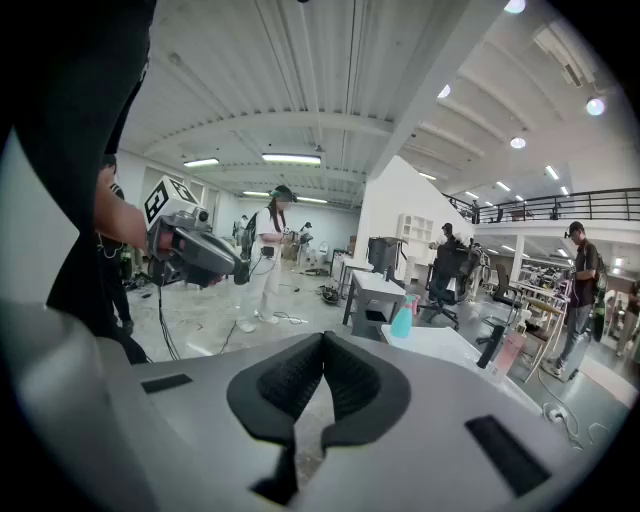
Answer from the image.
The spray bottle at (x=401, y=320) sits 569 mm from the camera.
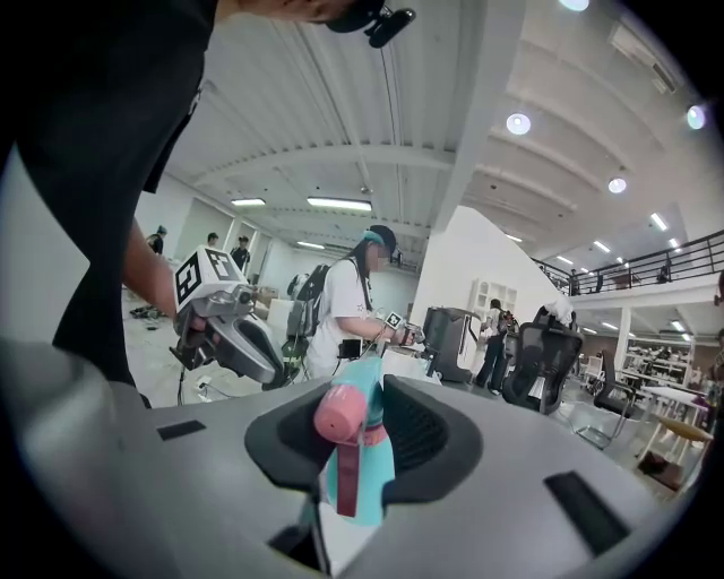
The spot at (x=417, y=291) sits 3052 mm from the camera.
